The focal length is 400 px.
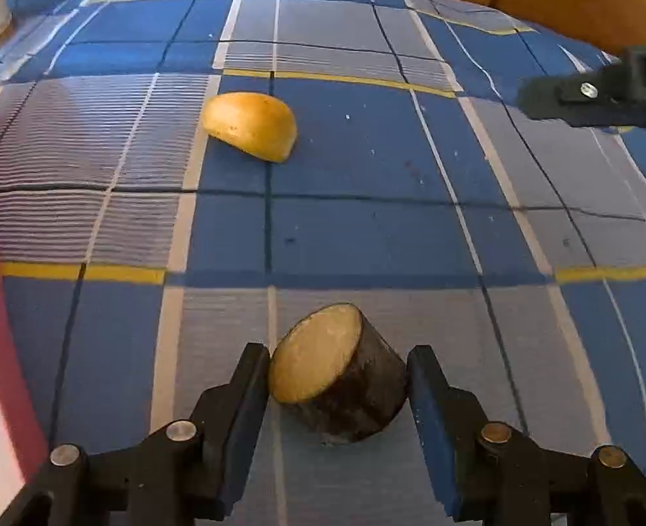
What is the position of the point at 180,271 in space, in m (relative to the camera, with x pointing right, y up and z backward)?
(-0.057, -0.004, -0.154)

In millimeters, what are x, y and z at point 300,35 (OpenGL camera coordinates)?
(-19, 179, -281)

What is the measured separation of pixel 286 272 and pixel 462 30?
13.34 inches

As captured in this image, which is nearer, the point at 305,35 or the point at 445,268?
the point at 445,268

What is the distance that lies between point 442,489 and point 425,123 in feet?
0.712

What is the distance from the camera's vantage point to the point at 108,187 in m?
0.171

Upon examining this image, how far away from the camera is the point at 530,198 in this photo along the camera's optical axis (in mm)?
212

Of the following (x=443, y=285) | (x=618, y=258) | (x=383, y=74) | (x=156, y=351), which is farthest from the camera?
(x=383, y=74)

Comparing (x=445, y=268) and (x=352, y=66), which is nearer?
(x=445, y=268)

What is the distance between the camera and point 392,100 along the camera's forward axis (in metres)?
0.246

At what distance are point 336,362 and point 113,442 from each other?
0.271 ft

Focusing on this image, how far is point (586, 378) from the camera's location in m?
0.148

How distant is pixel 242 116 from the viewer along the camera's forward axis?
17.9 cm

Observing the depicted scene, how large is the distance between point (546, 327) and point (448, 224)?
6.9cm

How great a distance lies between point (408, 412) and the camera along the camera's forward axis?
0.133 meters

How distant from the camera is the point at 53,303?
135 millimetres

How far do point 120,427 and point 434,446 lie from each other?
100 millimetres

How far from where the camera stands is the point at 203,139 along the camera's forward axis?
0.654ft

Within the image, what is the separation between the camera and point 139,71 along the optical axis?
0.228 metres

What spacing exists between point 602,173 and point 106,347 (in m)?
0.328

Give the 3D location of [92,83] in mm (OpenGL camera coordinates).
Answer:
(-155, 117, -216)

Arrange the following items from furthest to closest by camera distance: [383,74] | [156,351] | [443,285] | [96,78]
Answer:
[383,74] → [96,78] → [443,285] → [156,351]
